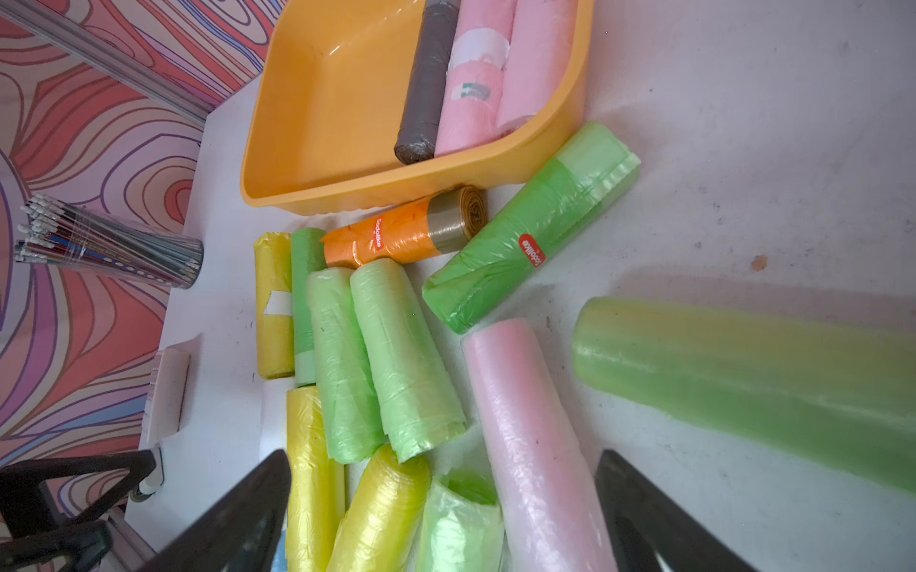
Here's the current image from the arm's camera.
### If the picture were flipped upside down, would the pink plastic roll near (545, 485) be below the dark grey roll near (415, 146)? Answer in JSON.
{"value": "no"}

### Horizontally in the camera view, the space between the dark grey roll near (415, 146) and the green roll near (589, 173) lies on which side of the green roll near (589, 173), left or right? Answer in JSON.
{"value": "left"}

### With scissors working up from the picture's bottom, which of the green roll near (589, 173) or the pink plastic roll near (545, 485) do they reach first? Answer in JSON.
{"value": "the pink plastic roll"}

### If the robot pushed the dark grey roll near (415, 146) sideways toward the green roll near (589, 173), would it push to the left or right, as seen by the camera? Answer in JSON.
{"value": "right"}

